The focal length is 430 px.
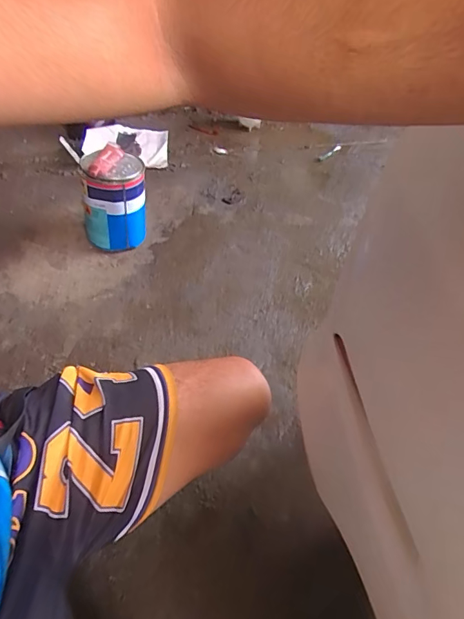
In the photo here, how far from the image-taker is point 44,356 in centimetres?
91.4

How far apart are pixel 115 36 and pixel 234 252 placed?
3.384ft

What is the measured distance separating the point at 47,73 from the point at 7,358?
2.681 feet

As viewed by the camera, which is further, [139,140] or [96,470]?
[139,140]

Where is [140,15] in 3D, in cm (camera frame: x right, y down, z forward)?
(-4.2, -13.6, 19.8)

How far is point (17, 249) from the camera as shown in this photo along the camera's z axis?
112.0cm

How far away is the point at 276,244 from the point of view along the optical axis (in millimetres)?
1281

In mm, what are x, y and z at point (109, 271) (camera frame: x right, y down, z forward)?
(-318, -99, 1110)

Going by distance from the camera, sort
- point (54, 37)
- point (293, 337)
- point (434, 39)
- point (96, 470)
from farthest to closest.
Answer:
point (293, 337) > point (96, 470) > point (54, 37) > point (434, 39)

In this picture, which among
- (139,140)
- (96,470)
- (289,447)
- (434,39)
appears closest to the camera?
(434,39)

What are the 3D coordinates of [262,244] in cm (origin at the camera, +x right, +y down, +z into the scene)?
(9.1, -19.3, 127.5)

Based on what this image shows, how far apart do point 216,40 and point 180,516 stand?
710 mm

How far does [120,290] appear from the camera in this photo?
3.496 ft

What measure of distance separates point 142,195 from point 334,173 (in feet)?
2.51

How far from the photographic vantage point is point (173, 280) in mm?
1112

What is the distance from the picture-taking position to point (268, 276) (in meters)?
1.17

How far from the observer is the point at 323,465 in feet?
1.25

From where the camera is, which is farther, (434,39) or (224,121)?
(224,121)

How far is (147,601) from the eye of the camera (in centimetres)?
64.0

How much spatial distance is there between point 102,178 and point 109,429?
699 millimetres

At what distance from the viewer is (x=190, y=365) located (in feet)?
1.98

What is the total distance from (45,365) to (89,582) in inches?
16.96

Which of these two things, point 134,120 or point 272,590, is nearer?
point 272,590
